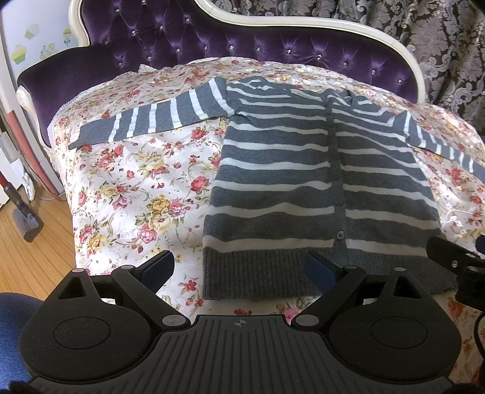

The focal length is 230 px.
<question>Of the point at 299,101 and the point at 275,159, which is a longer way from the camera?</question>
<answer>point at 299,101</answer>
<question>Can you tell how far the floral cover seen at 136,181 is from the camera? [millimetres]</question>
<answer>290</answer>
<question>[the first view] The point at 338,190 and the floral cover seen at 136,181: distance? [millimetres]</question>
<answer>261</answer>
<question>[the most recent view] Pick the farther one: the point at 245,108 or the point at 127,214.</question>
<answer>point at 245,108</answer>
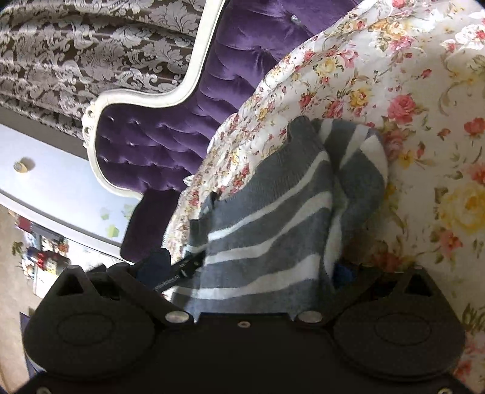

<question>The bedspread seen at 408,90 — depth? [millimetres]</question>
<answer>113</answer>
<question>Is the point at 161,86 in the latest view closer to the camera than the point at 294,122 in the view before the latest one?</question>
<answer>No.</answer>
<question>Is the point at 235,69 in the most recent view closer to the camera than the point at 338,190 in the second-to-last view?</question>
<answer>No.</answer>
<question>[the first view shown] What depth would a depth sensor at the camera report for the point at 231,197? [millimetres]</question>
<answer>243</answer>
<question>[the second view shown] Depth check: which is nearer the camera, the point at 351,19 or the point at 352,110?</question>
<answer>point at 352,110</answer>
